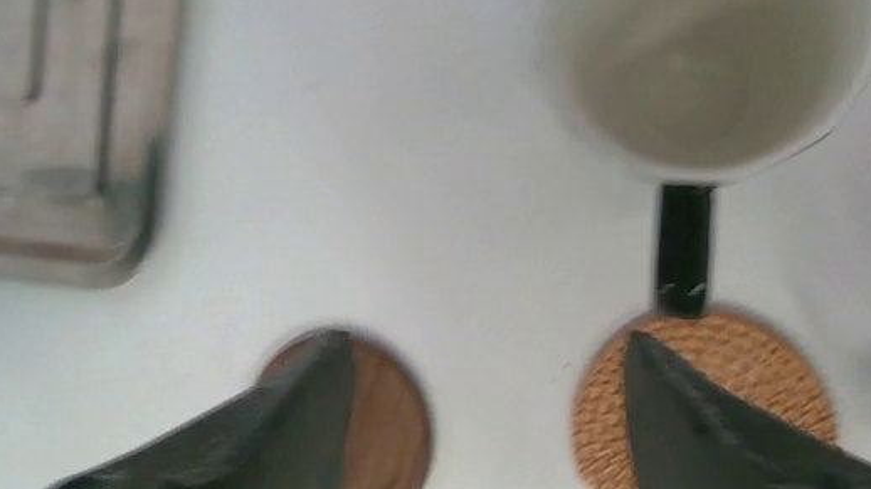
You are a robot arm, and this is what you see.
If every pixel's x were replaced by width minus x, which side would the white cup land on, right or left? left
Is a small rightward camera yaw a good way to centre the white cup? yes
